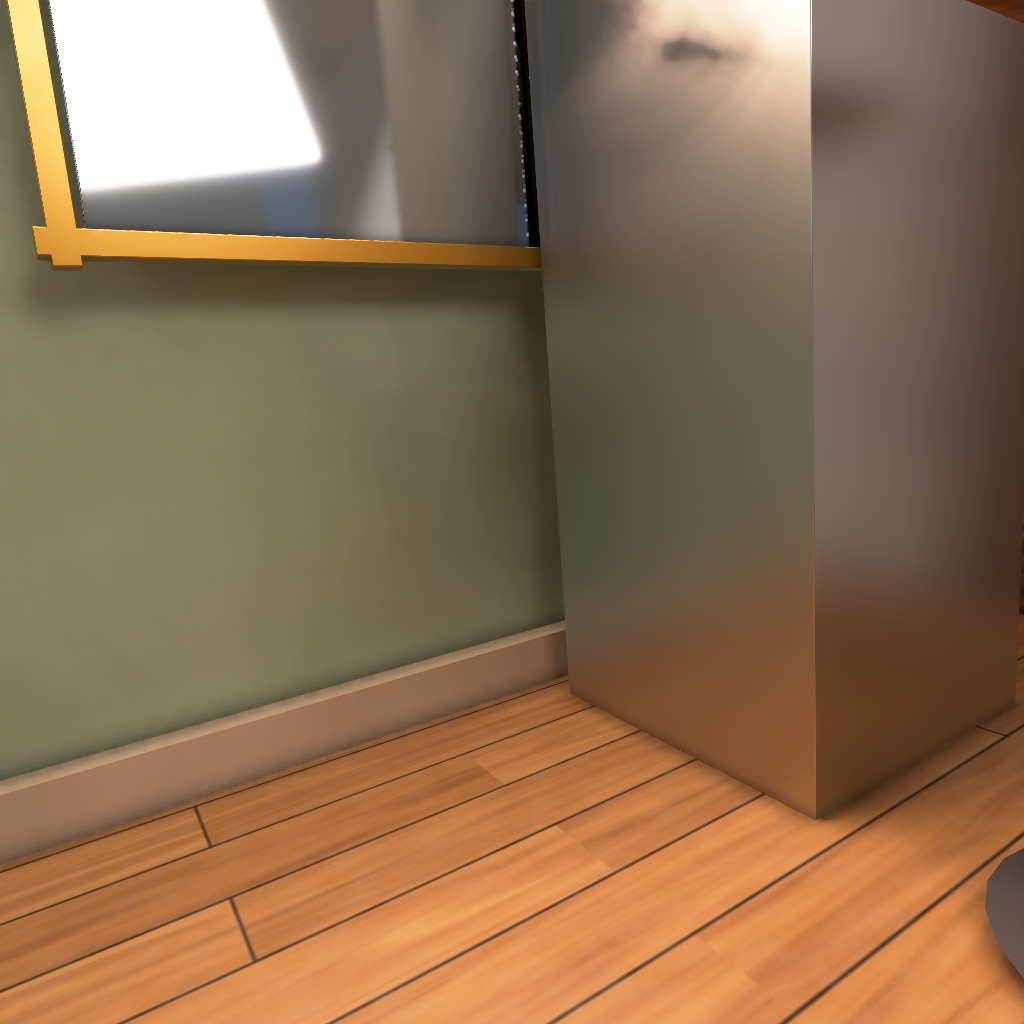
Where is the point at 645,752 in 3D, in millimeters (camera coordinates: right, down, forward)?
(218, 392, 1195)

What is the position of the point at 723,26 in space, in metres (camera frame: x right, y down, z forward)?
(0.264, -0.605, 0.914)

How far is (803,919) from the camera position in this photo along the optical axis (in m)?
0.810

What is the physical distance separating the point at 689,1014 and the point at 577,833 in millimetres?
308

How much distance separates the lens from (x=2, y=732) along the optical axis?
1.050 meters

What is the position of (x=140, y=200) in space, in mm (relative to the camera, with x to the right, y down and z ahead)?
(-497, -417, 981)

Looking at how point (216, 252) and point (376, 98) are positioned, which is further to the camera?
point (376, 98)

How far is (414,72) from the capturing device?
3.821 feet

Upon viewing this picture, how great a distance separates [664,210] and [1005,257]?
52.5 cm

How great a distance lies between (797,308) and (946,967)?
72.3 cm

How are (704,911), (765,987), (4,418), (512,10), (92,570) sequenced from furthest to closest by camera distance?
1. (512,10)
2. (92,570)
3. (4,418)
4. (704,911)
5. (765,987)

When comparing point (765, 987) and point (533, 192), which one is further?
point (533, 192)

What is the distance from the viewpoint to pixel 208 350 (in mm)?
1144

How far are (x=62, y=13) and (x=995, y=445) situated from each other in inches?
56.18

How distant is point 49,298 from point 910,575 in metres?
1.277

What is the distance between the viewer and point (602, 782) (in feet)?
3.661

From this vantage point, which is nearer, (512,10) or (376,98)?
(376,98)

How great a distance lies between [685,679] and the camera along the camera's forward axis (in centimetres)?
115.4

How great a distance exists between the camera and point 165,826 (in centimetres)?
108.7

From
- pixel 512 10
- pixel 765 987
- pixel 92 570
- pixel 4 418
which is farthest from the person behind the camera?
pixel 512 10

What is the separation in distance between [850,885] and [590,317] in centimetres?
88.0

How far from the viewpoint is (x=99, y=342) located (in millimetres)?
1065

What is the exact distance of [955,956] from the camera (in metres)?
0.745
